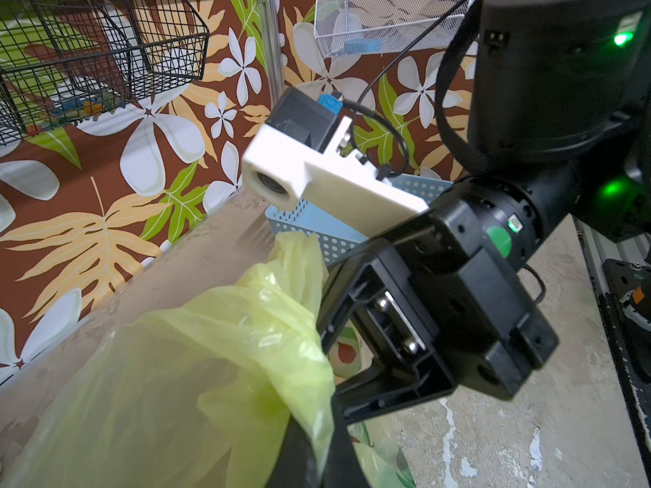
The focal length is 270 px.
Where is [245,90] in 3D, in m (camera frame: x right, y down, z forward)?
(-0.200, -0.359, 0.669)

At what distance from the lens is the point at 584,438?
0.299 metres

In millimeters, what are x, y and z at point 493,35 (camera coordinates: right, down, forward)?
(69, -80, 114)

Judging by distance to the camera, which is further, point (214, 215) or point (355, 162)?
point (214, 215)

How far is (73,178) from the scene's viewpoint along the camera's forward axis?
395 millimetres

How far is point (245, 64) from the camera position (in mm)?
649

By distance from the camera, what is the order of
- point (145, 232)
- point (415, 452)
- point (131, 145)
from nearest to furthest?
point (415, 452), point (131, 145), point (145, 232)

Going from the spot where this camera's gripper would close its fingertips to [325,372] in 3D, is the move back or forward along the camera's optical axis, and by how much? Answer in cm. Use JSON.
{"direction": "back", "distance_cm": 1.8}

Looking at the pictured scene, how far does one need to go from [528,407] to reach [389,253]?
0.334 m

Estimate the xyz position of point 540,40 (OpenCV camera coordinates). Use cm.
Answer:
(7.9, -7.0, 10.3)

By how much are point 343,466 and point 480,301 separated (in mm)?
70

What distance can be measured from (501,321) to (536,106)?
85 millimetres

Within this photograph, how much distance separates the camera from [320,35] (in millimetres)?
505

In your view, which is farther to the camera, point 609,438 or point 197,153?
point 197,153

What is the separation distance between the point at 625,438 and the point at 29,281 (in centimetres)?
75.7

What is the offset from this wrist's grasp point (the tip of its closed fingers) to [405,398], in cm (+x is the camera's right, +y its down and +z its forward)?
(3.7, 1.2, 2.3)

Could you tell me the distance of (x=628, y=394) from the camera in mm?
331

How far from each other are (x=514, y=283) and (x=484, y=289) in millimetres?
12

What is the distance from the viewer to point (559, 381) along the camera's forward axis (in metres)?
0.340

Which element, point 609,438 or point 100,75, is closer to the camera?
point 609,438

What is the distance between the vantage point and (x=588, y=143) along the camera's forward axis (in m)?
0.121

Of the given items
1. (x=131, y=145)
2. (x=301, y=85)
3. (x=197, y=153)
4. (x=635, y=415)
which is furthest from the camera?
(x=301, y=85)

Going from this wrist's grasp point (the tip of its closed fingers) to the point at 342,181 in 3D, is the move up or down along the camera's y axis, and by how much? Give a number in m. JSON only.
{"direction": "up", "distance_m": 0.077}

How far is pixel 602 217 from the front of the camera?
156 millimetres

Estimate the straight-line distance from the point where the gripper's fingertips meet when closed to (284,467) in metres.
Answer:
0.036

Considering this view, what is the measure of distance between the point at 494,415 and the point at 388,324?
0.959 ft

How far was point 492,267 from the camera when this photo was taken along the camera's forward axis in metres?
0.102
